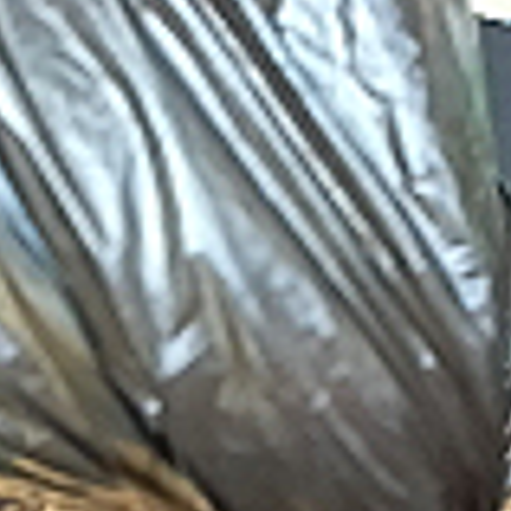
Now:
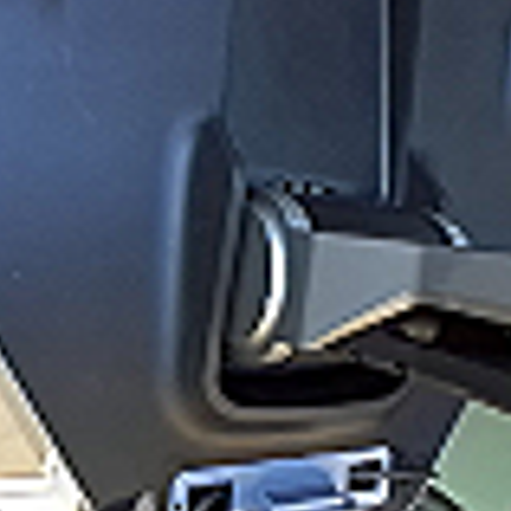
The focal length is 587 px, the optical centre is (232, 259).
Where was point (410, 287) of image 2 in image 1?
moved
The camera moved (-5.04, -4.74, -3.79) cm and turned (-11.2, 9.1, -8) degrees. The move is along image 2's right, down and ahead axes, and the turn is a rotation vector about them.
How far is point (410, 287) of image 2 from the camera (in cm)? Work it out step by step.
Match in image 1: it moved, so can't triangulate
Depth ~ 28.4 cm
